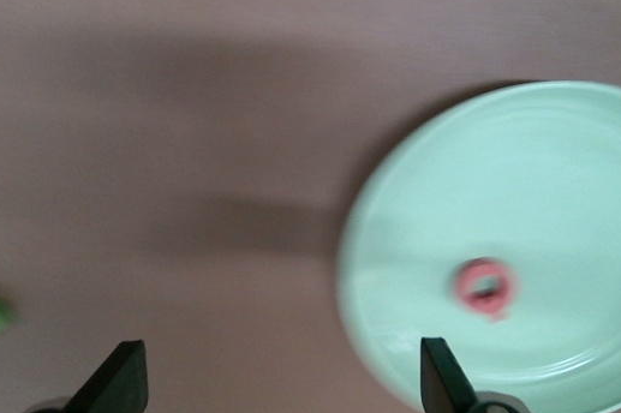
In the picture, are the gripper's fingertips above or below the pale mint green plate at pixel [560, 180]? In the picture, the gripper's fingertips are below the pale mint green plate at pixel [560, 180].
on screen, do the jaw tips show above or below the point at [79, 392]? The jaw tips appear above the point at [79, 392] in the picture.
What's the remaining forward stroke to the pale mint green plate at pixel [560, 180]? Along the tool axis, the pale mint green plate at pixel [560, 180] sits beyond the tool tip by 3.2 in.
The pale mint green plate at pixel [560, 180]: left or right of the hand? From the hand's current position, the pale mint green plate at pixel [560, 180] is to the right.
